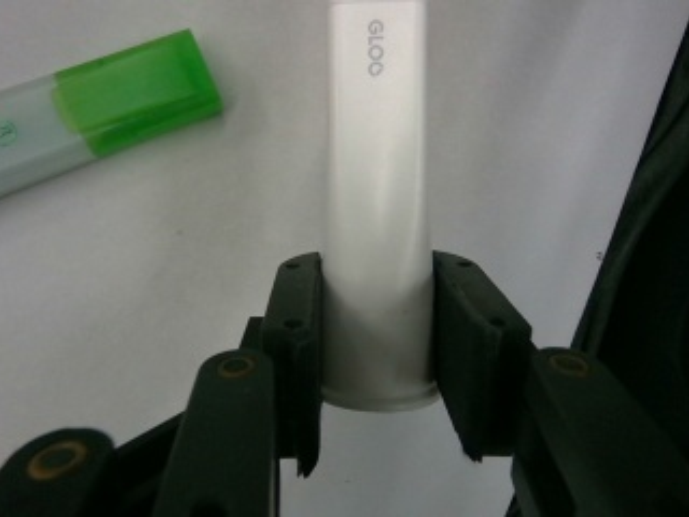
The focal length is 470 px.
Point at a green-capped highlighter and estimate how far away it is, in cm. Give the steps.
Pixel: (41, 121)
Opposite edges: (18, 86), (52, 174)
Size in the image = √((52 - 18)² + (174 - 86)²) = 94 px
True size ≈ 2.4 cm
Depth = focal length · true size / size in the image = 470 · 2.4 / 94 = 12.0 cm
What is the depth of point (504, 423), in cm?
6.2
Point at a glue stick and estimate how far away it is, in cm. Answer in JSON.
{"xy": [375, 205], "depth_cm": 7.6}
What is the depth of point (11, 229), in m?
0.134
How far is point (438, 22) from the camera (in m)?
0.160
